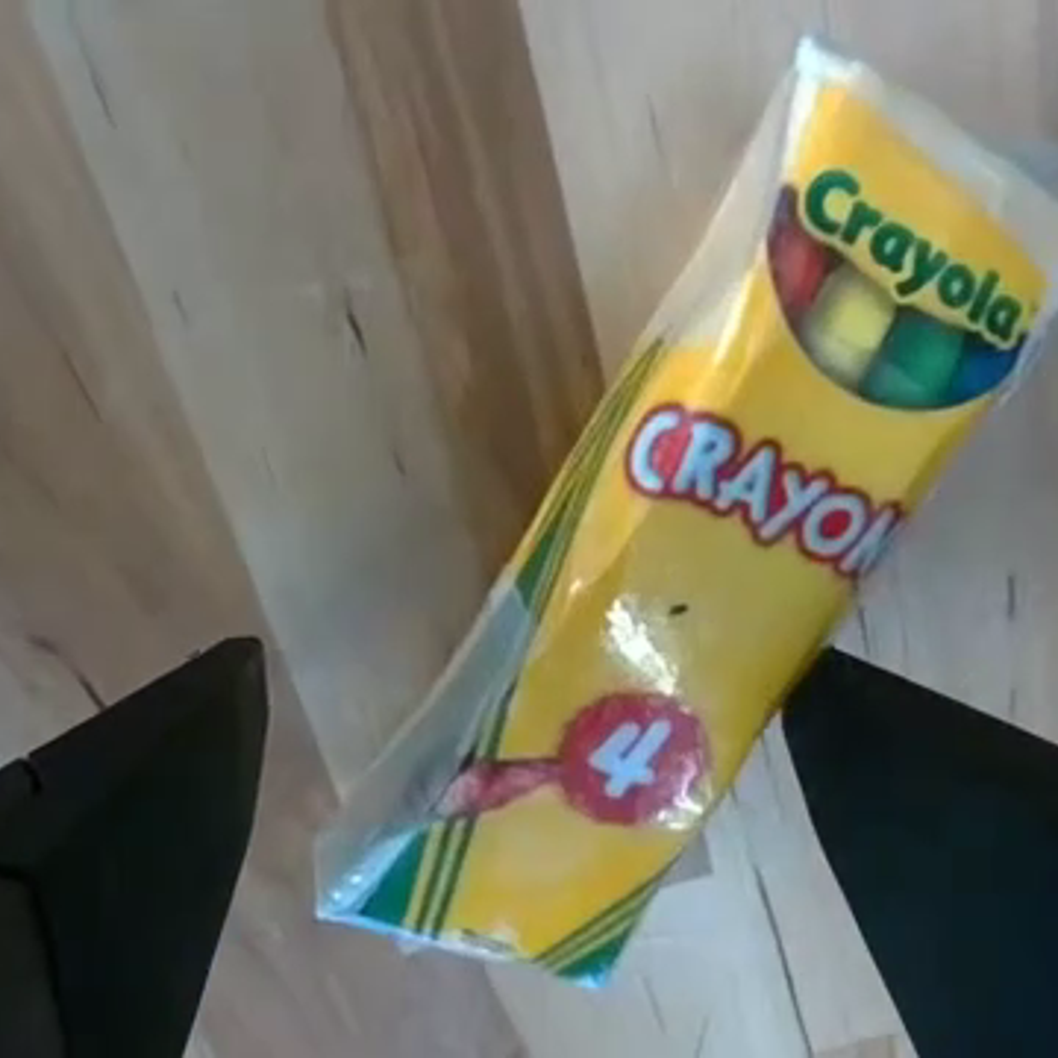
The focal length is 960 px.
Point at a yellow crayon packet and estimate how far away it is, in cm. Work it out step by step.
Location: (730, 559)
Edges: (473, 954), (966, 140)
Apparent size = √((966 − 473)² + (954 − 140)²) = 952 px
Actual size ≈ 9.1 cm
Depth = focal length × actual size / apparent size = 960 × 9.1 / 952 = 9.2 cm
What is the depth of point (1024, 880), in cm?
7.0
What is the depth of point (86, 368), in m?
0.10
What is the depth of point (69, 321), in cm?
9.8
